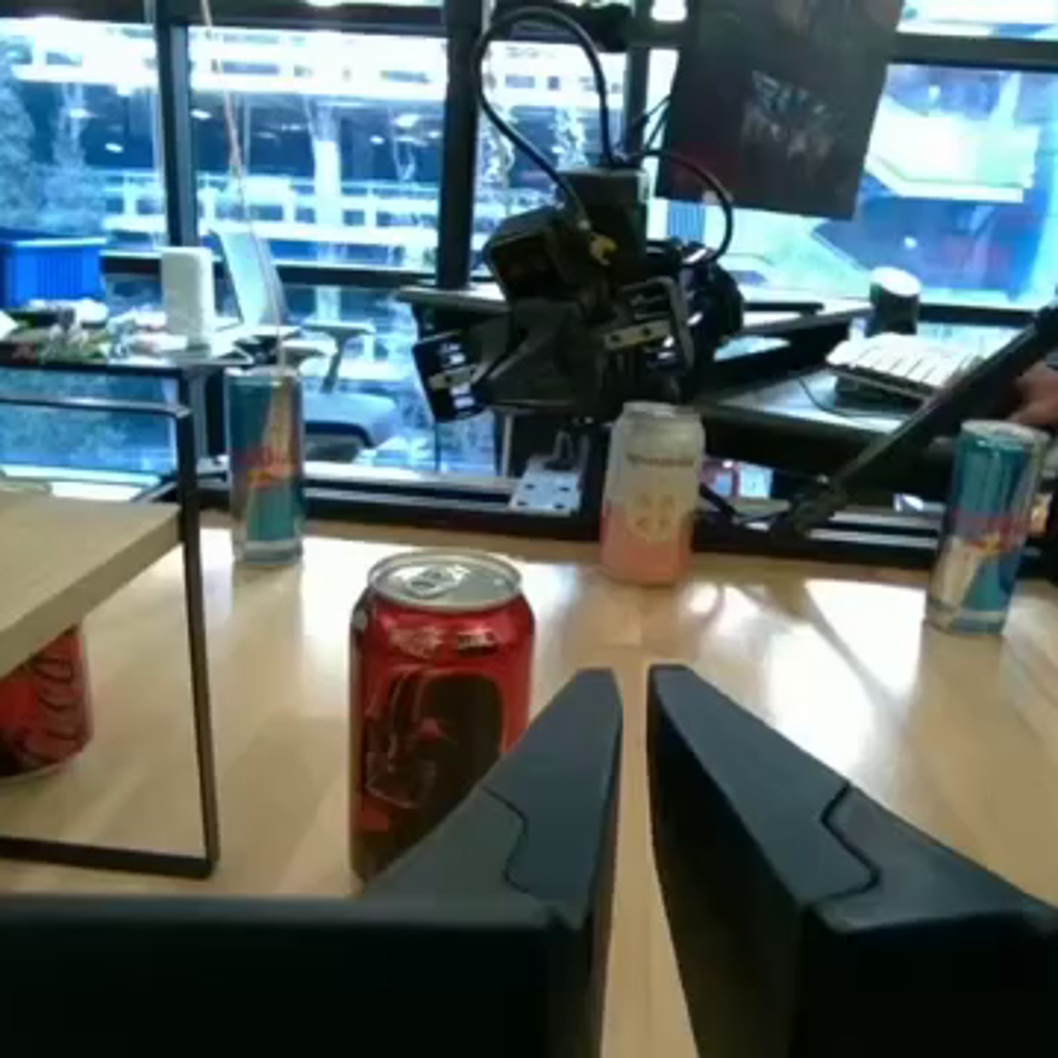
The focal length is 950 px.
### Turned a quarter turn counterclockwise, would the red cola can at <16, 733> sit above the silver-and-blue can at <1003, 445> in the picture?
no

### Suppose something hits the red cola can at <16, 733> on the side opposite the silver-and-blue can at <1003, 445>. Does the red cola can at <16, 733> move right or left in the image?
right

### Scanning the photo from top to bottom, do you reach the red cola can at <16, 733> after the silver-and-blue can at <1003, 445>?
yes

